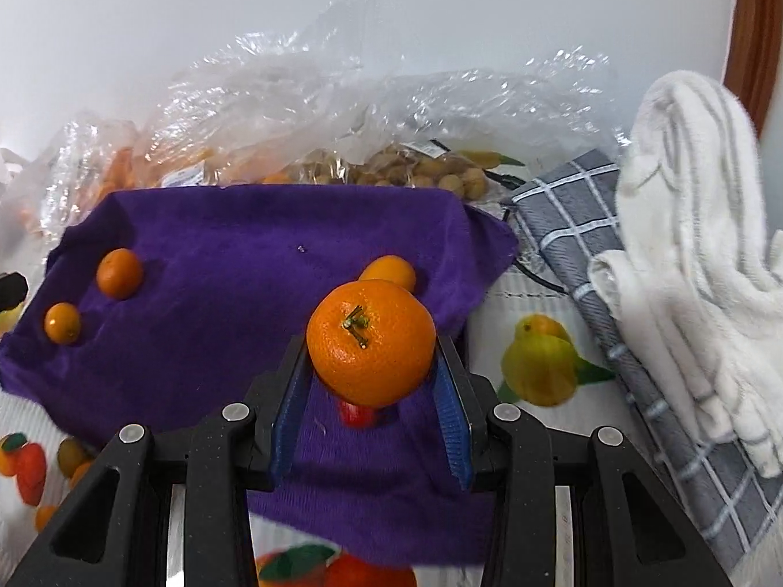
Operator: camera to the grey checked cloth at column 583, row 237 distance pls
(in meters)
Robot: 0.209 m.
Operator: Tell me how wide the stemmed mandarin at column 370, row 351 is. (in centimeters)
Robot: 3.8 cm.
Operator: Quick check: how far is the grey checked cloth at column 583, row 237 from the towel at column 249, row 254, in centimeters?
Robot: 24.1 cm.
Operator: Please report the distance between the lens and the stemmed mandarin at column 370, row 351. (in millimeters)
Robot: 96 mm.
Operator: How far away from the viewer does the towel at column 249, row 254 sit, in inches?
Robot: 10.2 in.
